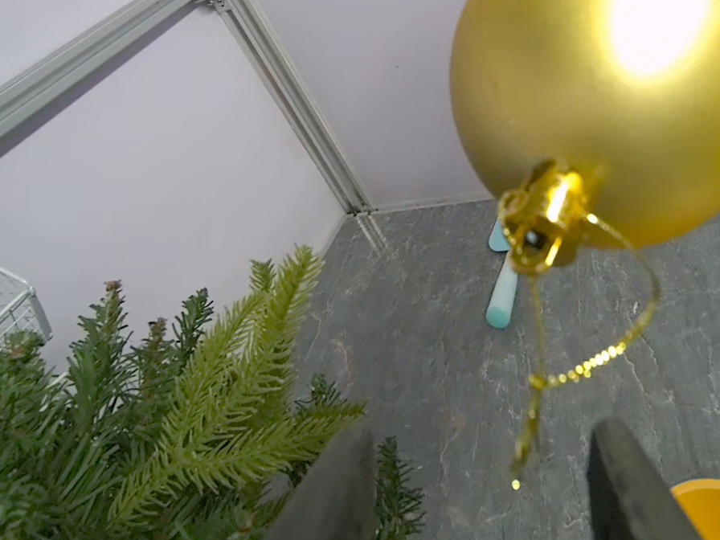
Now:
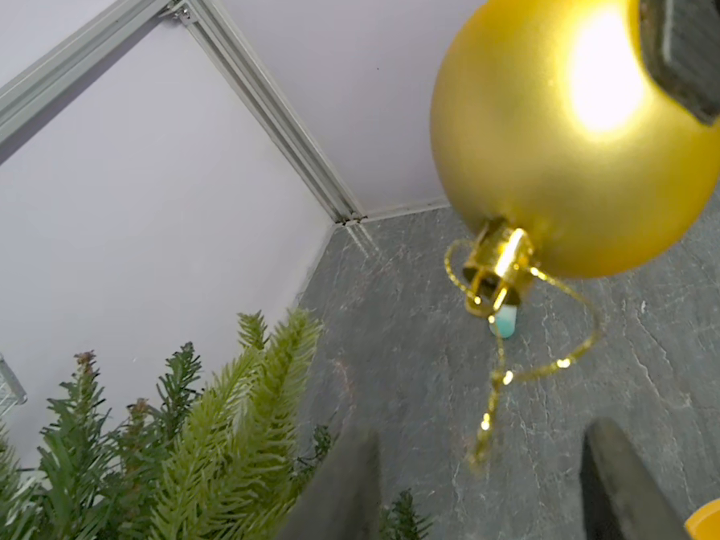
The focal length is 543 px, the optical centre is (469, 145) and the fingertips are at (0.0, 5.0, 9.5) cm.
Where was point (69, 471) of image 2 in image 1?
[93, 380]
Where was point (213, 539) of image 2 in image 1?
[215, 448]
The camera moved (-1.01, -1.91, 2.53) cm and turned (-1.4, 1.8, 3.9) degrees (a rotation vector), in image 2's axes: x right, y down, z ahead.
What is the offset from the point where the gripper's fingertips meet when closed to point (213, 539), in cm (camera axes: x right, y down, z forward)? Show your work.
In image 1: (215, 448)
Lens distortion: small
With the camera's turn undone = (215, 448) rotated by (1.4, -1.8, -3.9) degrees = (218, 452)
Parallax in y = 452 - 539 = -87 px
Pixels from centre = 452 - 145 = 307 px
Depth = (focal length * move down - pixels from centre * move ahead) / parallax = (543 * (-1.91) - 307 * 2.53) / (-87) = (-1037.13 - 776.71) / (-87) = -1813.84 / (-87) = 20.8 cm
Right of the camera: about -9.9 cm
Down from the camera: about 14.2 cm
From the fingertips = (right, down, depth) - fingertips = (-9.9, 14.2, 20.8) - (0.0, 5.0, 9.5) = (-9.9, 9.2, 11.3) cm
Between the fingers? no
